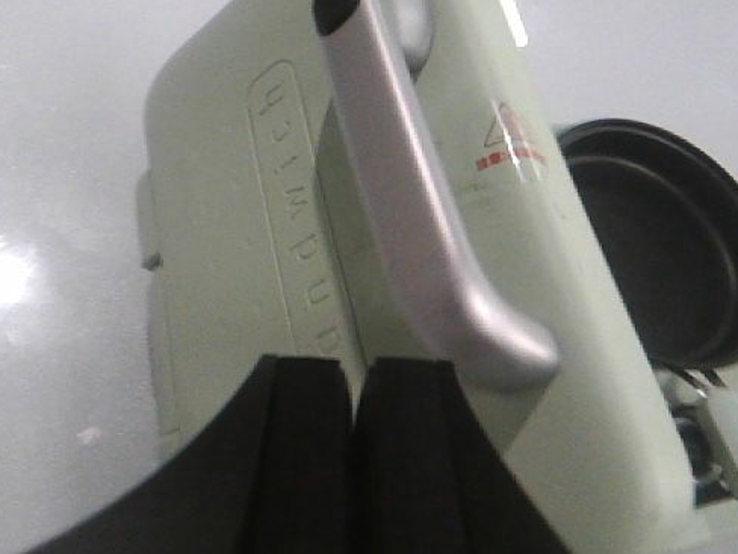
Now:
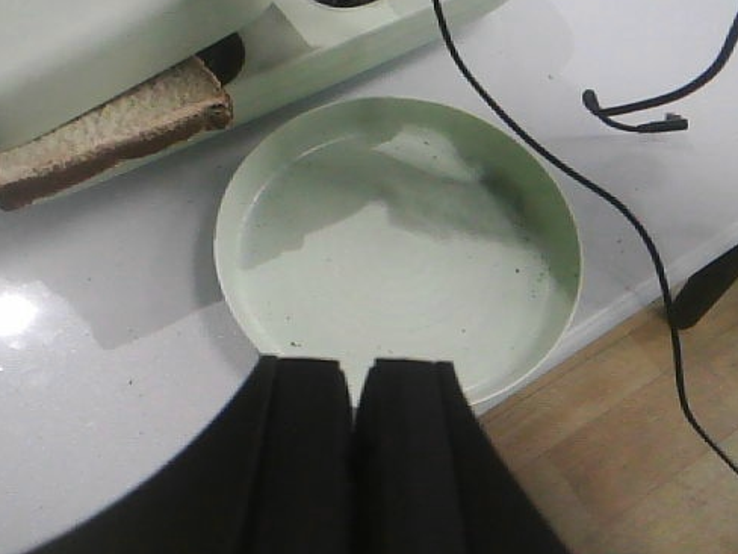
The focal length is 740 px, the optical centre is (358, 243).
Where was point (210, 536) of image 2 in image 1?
on the gripper
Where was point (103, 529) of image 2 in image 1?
on the gripper
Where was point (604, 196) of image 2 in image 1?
out of view
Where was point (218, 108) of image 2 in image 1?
out of view
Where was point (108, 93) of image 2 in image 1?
out of view
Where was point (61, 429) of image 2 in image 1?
out of view
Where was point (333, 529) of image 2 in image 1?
on the gripper
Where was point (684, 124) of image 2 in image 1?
out of view
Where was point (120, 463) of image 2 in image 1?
out of view
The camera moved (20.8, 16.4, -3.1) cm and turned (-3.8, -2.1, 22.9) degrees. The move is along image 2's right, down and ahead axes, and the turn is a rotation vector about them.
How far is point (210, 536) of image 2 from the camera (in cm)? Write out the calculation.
In image 1: it moves with the camera, so can't triangulate
Depth ≈ 7.2 cm
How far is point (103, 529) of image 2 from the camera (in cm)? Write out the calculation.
In image 1: it moves with the camera, so can't triangulate
Depth ≈ 7.2 cm
